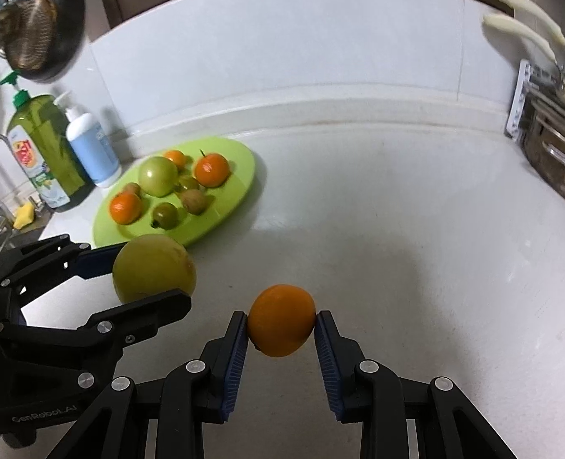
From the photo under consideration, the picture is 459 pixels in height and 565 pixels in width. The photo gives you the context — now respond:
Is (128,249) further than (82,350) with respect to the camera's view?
Yes

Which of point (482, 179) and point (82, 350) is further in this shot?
point (482, 179)

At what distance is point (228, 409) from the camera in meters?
0.07

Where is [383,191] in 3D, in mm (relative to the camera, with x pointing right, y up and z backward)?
(107, 41, -254)

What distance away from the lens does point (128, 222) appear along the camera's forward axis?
0.867 ft

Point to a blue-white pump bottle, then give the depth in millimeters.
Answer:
(90,150), 309 millimeters

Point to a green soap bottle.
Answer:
(42, 150)

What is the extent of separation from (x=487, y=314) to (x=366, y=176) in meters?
0.19

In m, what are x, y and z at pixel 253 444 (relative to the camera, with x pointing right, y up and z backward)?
(-0.018, -0.133, -0.118)

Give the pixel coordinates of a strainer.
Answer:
(36, 25)

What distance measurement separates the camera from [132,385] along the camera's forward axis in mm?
61

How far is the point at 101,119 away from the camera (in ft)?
1.17

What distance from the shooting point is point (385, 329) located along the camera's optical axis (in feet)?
0.53

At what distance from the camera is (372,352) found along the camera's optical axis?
0.15 metres

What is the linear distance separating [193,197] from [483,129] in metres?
0.49

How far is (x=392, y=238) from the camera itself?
0.21 meters

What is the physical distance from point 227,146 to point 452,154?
313mm

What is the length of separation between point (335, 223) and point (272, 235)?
5.9 centimetres

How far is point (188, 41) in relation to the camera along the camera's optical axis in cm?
28.2

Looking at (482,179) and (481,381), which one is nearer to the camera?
(481,381)
